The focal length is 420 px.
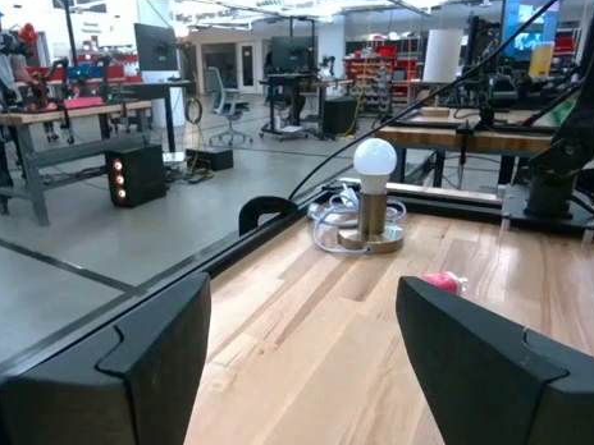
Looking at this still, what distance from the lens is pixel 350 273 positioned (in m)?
0.538

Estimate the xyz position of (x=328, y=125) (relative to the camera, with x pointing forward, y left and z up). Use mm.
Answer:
(4638, -333, 1065)

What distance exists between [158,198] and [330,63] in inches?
101.87

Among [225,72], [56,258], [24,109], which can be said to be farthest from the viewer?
[225,72]

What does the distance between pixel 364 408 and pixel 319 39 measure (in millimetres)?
5034

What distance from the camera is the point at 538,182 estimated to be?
669 mm

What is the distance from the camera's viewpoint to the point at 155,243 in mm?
2501

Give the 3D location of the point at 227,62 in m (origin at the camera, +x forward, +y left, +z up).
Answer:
(4.912, 0.841, 1.913)

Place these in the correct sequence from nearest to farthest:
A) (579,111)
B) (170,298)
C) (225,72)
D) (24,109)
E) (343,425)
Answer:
(170,298), (343,425), (579,111), (24,109), (225,72)

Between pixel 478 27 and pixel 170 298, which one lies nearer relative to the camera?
pixel 170 298

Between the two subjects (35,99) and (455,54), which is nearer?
(455,54)

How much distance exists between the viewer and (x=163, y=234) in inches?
103.78

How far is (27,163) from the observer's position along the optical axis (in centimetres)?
262.1

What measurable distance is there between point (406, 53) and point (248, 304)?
14.906 ft

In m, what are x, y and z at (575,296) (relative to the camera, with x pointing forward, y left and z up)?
(0.484, -0.311, -0.083)

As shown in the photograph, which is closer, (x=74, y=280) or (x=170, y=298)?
(x=170, y=298)

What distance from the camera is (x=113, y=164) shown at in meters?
3.098

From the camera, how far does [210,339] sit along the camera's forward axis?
40.2 cm

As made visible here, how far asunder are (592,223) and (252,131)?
4.670 metres

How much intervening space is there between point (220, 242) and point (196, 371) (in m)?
2.451

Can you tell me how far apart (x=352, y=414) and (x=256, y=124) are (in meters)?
4.956

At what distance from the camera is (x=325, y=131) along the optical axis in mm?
4676

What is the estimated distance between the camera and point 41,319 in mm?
1716
